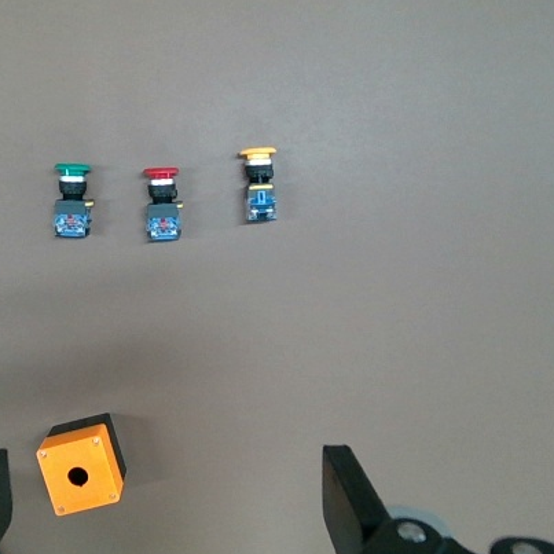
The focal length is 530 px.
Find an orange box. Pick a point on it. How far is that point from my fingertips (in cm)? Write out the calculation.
Where the fingertips would meet: pixel (166, 457), depth ≈ 16.4 cm
Orange box: pixel (80, 459), depth ≈ 56.1 cm
Ahead = object depth − fingertip depth = 56.1 − 16.4 = 39.7 cm
Right of the fingertips ≈ -11.7 cm
Down from the fingertips ≈ 14.8 cm
Straight-line distance = √(ahead² + right² + down²) = √(39.7² + (-11.7)² + 14.8²) = 44.0 cm
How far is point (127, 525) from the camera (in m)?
0.64
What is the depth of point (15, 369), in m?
0.61
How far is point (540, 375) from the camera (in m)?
0.62
